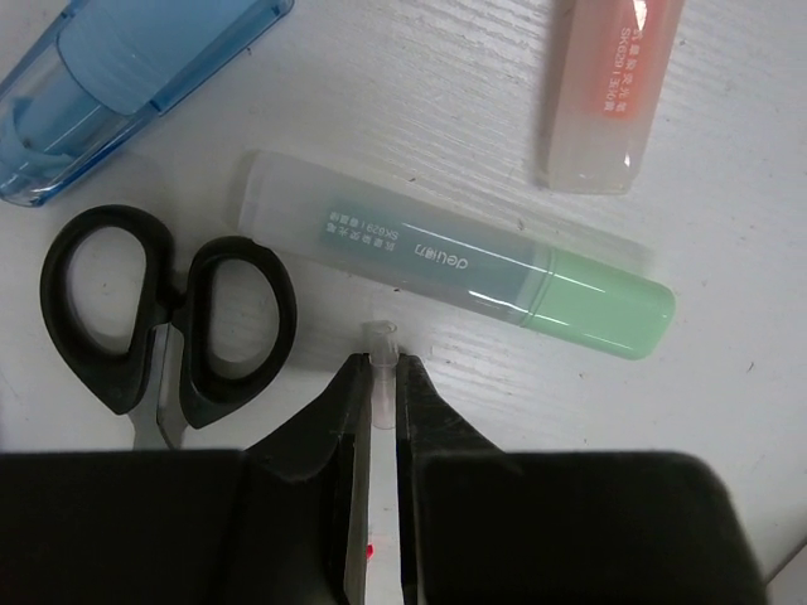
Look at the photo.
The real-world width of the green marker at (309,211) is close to 1 inch.
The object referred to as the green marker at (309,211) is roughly 5 inches long.
